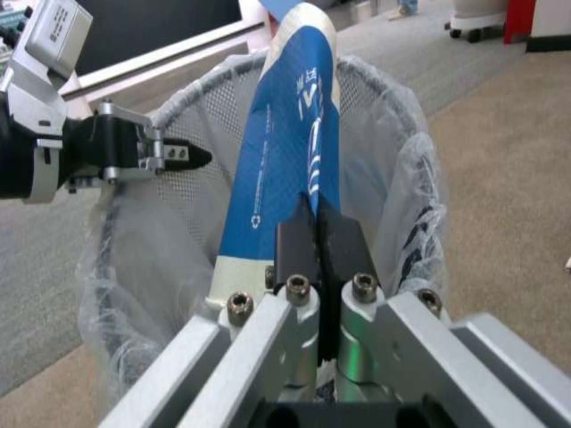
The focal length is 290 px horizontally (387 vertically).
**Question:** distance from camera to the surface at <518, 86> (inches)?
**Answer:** Depth: 44.4 in.

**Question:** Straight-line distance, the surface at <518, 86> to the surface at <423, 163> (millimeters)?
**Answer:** About 1289 mm, straight-line.

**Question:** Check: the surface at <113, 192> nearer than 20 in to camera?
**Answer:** yep

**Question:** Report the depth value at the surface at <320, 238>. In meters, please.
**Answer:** 0.112 m from the camera.

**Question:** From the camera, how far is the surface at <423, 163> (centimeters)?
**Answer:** Maybe 19.4 cm.

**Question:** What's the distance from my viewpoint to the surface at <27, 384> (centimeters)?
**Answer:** Its depth is about 57.5 cm.

